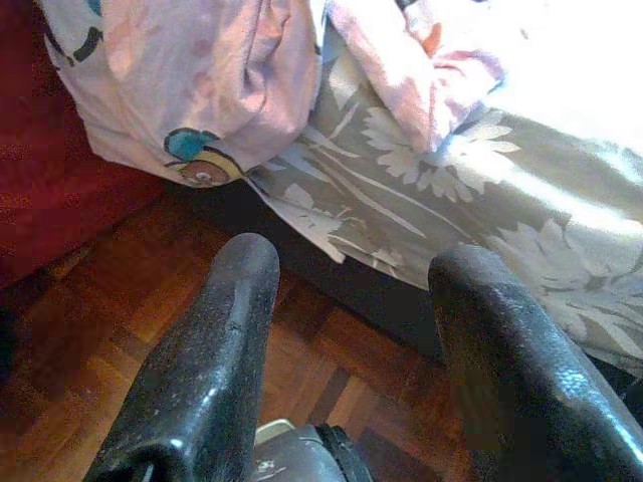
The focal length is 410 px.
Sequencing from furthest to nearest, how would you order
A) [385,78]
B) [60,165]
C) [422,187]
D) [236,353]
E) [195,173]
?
[60,165] > [195,173] > [422,187] > [385,78] > [236,353]

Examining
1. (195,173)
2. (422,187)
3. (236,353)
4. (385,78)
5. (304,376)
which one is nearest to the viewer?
(236,353)

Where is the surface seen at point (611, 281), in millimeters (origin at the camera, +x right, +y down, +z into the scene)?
(207, 30, 293)

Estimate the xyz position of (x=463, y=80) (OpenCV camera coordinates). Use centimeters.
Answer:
(9.3, -10.7, 27.3)

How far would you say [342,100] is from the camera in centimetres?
30.9

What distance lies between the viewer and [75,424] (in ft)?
1.82

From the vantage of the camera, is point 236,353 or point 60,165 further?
point 60,165

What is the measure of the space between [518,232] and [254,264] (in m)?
0.27

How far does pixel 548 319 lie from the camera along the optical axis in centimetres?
6.7

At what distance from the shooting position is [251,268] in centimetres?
8.4

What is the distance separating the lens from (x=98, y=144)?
1.519 feet

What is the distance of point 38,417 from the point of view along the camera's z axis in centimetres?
55.7

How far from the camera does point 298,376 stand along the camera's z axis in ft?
1.97

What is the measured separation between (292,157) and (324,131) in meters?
0.06

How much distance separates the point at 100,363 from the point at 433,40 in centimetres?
60.3

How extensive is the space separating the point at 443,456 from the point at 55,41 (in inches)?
26.53

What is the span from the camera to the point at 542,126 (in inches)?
11.12

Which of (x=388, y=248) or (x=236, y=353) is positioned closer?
(x=236, y=353)

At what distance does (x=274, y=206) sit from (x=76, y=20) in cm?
24.7

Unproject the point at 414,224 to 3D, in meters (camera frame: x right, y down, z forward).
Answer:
(0.079, -0.014, 0.363)

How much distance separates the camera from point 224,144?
349mm
